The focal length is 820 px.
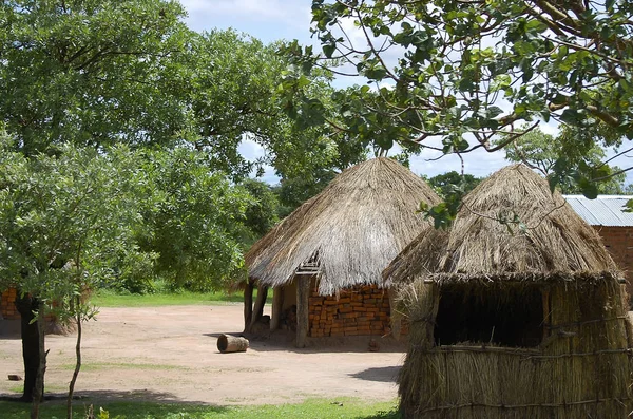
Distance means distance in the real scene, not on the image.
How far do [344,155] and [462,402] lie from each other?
55.1ft

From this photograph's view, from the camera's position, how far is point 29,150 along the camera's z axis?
34.1 ft

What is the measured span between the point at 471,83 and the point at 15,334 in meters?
17.1

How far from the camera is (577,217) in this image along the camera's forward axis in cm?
985

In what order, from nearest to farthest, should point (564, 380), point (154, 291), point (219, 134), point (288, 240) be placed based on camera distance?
point (564, 380) → point (219, 134) → point (288, 240) → point (154, 291)

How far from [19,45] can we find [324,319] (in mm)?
9901

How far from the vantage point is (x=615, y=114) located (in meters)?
6.15

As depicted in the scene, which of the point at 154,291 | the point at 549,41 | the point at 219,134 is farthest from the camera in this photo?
the point at 154,291

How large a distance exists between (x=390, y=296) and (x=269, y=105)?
6542 mm

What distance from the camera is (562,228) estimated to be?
30.8 feet

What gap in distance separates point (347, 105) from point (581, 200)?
1640 centimetres

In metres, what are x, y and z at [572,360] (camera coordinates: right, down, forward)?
(2.79, 1.64, 8.95)

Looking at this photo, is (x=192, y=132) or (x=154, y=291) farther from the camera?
(x=154, y=291)

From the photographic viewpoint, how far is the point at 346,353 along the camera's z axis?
18156mm

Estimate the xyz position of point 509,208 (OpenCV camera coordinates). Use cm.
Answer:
(224, -1, 955)

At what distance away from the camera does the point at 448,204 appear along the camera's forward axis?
519cm

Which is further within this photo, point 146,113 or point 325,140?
point 325,140

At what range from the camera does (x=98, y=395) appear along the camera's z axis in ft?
40.0

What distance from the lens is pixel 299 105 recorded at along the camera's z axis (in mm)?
5840

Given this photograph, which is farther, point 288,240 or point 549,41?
point 288,240

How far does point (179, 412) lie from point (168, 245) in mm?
2155

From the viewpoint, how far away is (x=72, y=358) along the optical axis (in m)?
16.3

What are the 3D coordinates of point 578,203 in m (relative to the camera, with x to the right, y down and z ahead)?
(6.57, -0.16, 20.58)
